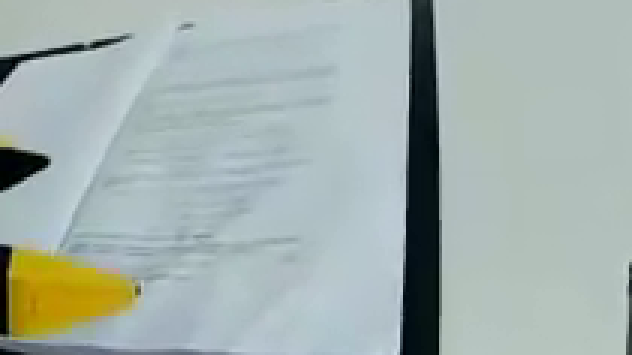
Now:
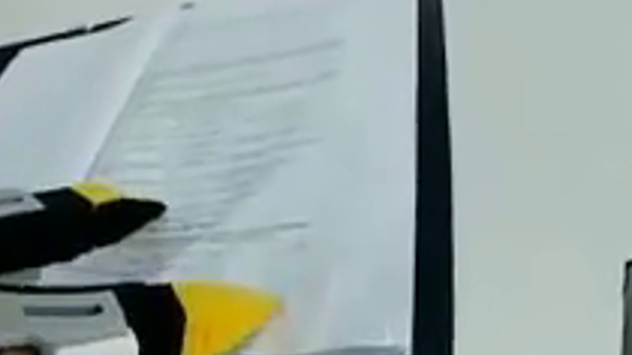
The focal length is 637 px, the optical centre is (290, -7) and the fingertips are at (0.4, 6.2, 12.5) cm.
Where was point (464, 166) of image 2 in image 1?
[453, 186]
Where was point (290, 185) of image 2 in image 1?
[281, 202]
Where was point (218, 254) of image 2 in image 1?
[210, 264]
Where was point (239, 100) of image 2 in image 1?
[234, 118]
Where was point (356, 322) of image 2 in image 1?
[346, 335]
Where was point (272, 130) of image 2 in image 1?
[265, 149]
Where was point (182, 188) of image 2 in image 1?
[176, 199]
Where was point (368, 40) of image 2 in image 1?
[362, 66]
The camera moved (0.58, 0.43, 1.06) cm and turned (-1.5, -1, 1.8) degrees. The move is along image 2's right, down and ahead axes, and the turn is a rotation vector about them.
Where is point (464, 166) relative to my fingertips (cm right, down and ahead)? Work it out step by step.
In image 1: (453, 186)
Lens distortion: too large to triangulate
Depth ≈ 27.5 cm
Right of the camera ≈ 7.9 cm
Down from the camera ≈ 7.9 cm
From the fingertips = (right, down, depth) - fingertips = (7.9, 7.9, 27.5) - (0.4, 6.2, 12.5) = (7.5, 1.7, 15.0) cm
Between the fingers? no
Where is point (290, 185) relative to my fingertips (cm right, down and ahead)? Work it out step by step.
In image 1: (281, 202)
Lens distortion: small
With the camera's turn undone = (281, 202) rotated by (1.5, 1, -1.8) degrees = (298, 184)
Shift in x = 298 - 290 = 8 px, too small to triangulate
Depth ≈ 28.9 cm
Right of the camera ≈ 0.0 cm
Down from the camera ≈ 9.0 cm
From the fingertips = (right, down, depth) - fingertips = (0.0, 9.0, 28.9) - (0.4, 6.2, 12.5) = (-0.4, 2.8, 16.4) cm
Between the fingers? no
